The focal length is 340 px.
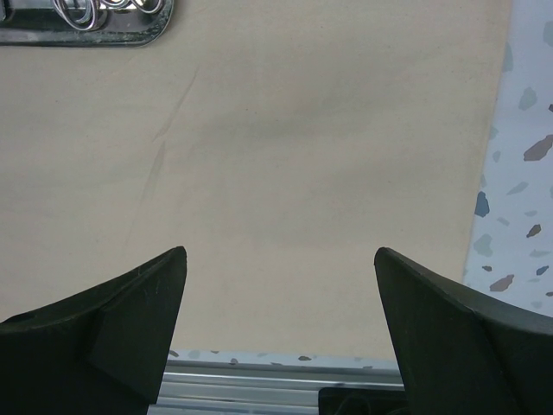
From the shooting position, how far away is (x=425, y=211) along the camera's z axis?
265mm

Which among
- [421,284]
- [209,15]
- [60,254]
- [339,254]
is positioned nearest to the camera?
[421,284]

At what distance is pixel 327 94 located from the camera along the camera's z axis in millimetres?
233

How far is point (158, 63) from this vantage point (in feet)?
0.773

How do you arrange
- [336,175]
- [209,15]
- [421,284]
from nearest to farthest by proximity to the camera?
[421,284] → [209,15] → [336,175]

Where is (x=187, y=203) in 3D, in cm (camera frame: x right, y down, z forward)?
(-8.0, -0.8, 28.6)

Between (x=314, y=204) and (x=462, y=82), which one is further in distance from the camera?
(x=314, y=204)

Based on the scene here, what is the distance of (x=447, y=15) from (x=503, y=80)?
56 millimetres

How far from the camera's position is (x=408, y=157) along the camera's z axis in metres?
0.247

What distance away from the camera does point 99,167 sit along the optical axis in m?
0.280

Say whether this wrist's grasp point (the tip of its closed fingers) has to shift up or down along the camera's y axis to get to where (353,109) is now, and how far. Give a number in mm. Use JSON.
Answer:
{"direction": "up", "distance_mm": 90}

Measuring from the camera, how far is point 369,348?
1.114ft

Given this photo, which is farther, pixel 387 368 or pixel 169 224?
pixel 387 368

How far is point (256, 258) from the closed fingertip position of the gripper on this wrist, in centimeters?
15.9

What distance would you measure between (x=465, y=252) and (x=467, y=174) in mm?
69

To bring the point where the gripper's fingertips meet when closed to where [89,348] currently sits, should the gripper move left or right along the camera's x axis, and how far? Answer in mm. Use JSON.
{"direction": "left", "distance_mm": 41}

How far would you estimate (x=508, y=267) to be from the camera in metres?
0.281

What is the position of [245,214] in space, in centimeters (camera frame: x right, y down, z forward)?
(-3.1, 0.2, 28.5)

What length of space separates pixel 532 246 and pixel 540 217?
27 mm

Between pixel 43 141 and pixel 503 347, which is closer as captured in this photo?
pixel 503 347

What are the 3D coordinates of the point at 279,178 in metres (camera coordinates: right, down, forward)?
(-0.003, -0.027, 0.266)

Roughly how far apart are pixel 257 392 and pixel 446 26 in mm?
397

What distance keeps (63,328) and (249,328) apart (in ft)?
0.978

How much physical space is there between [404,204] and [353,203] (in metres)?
0.039

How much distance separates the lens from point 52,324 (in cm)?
6.5

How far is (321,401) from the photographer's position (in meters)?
0.376

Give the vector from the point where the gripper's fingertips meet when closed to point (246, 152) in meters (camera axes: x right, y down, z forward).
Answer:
(-0.027, -0.064, 0.110)
